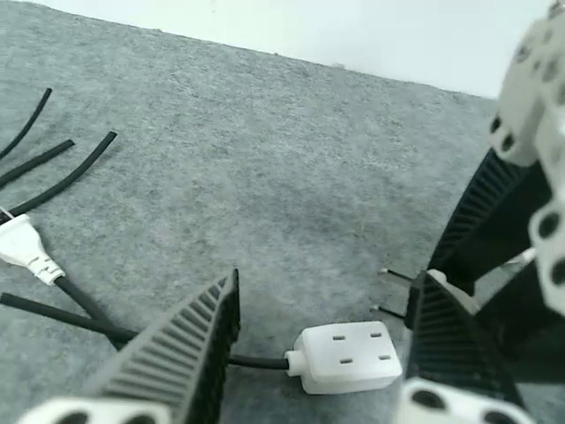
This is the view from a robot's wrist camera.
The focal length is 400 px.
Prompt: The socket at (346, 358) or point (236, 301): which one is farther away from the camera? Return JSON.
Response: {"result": "socket at (346, 358)"}

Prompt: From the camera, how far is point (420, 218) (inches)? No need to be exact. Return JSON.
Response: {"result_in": 12}

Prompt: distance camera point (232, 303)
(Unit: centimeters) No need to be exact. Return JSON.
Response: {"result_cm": 12}

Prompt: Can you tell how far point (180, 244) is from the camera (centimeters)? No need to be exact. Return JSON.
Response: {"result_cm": 23}

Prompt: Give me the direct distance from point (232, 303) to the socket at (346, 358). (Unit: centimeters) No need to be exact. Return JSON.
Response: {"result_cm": 10}

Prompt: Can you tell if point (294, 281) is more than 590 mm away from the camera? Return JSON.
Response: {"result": false}

